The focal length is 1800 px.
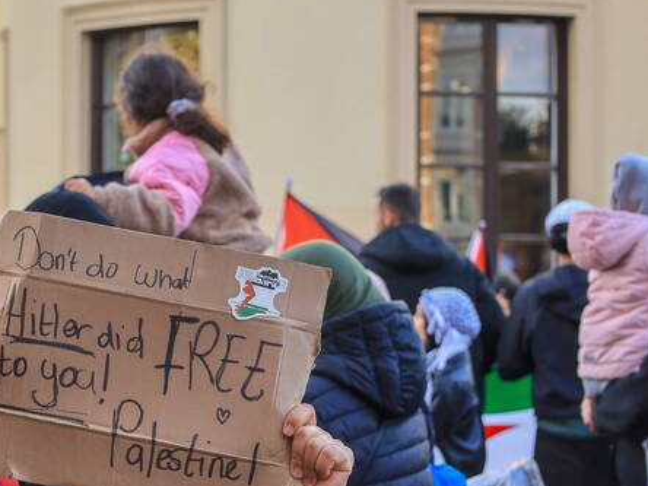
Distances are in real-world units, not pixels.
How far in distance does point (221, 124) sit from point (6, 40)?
10.9 meters

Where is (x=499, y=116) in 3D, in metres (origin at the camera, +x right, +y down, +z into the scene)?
(1.38, -1.00, 14.51)

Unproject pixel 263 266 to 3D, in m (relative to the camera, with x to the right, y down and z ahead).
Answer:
(-0.09, 0.04, 2.79)

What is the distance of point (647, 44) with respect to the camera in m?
14.3

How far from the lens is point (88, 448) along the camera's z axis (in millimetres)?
2738

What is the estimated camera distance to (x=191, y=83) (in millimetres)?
5845

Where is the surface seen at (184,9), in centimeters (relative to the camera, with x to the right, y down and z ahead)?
(-110, -183, 1424)

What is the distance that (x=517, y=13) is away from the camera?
46.6 ft

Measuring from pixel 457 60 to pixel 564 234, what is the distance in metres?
6.63

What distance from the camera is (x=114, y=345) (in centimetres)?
275

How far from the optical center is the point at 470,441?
23.2 feet

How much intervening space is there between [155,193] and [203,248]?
8.67 ft

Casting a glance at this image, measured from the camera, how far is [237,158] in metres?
5.95

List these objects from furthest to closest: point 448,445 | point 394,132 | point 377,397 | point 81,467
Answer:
point 394,132 → point 448,445 → point 377,397 → point 81,467

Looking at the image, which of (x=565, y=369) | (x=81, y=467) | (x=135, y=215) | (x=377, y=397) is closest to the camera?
(x=81, y=467)

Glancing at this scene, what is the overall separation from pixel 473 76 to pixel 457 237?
128 centimetres

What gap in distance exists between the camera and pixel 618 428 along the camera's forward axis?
5858 millimetres

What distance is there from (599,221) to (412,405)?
71.3 inches

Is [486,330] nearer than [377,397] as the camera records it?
No

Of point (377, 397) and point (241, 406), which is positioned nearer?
point (241, 406)

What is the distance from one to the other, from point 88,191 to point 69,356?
7.91 feet

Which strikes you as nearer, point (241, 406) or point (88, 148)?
point (241, 406)

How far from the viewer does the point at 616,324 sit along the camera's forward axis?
597cm
